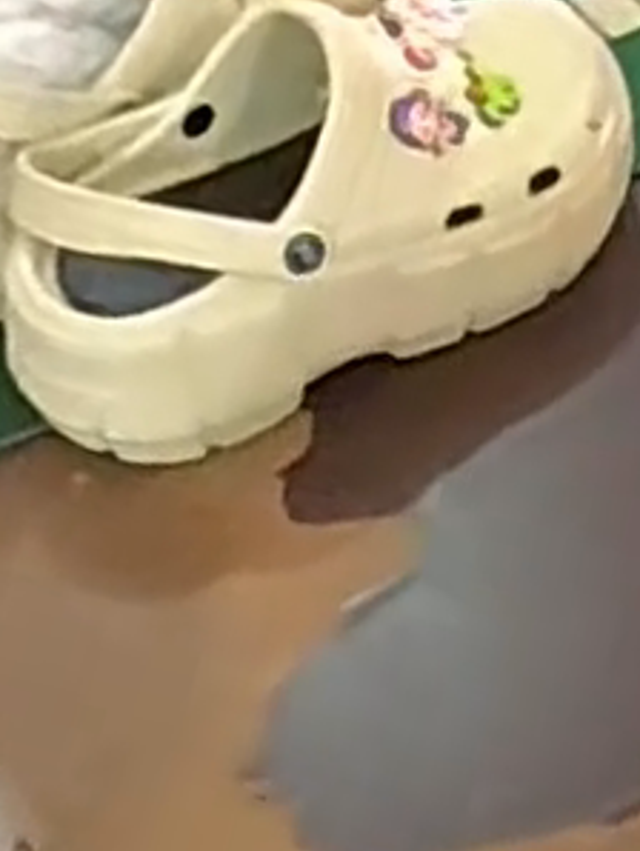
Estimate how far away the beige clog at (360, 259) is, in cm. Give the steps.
Edge pixels: (3, 344), (621, 65)
Actual size ≈ 26.4 cm
Size in the image = √((621 - 3)² + (344 - 65)²) = 678 px
Focal length ≈ 1800 px
Distance from the camera = focal length × actual size / size in the image = 1800 × 26.4 / 678 = 70.1 cm
